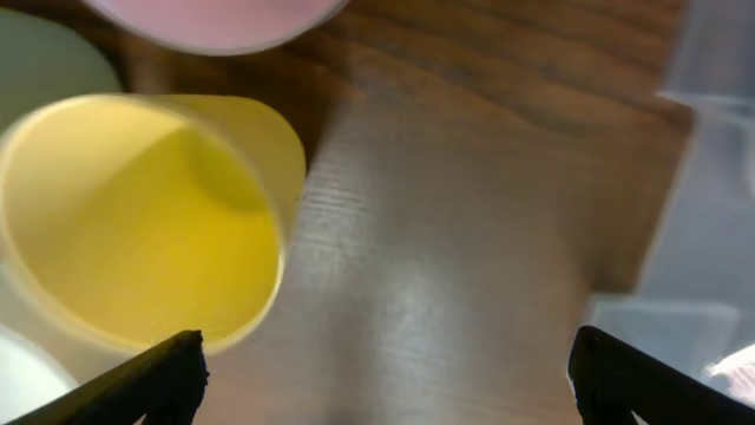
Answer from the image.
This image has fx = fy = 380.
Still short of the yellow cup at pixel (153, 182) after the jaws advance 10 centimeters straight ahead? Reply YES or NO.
NO.
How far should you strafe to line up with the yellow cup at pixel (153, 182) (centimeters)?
About 8.6 centimeters left.
